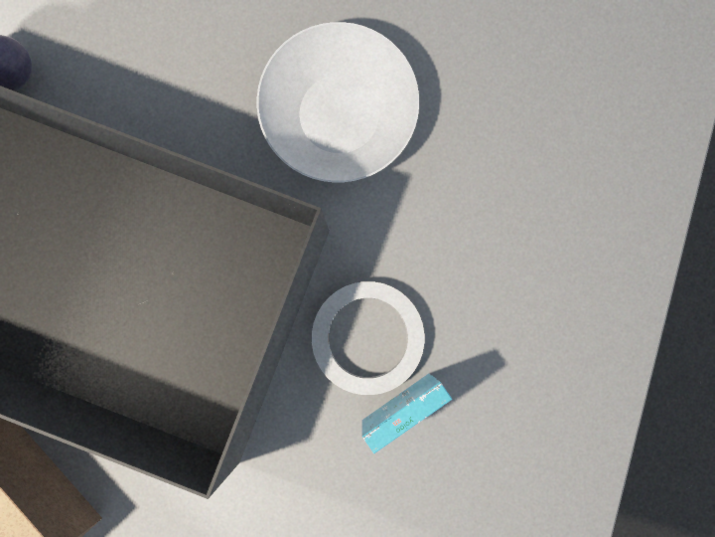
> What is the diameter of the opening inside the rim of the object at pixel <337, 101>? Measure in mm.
148
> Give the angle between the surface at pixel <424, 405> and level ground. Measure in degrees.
0
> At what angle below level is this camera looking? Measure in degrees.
86
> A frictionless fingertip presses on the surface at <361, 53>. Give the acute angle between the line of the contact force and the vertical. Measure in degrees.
51
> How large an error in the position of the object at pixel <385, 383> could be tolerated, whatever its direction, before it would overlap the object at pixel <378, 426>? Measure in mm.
8
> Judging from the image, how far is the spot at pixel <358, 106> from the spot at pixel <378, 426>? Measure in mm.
319
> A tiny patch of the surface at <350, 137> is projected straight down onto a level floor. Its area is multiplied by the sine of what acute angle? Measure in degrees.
90
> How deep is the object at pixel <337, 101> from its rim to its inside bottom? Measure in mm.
45
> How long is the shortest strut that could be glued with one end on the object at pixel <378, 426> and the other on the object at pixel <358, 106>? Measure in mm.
192
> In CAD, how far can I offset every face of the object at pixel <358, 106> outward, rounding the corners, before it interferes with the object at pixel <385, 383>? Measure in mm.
95
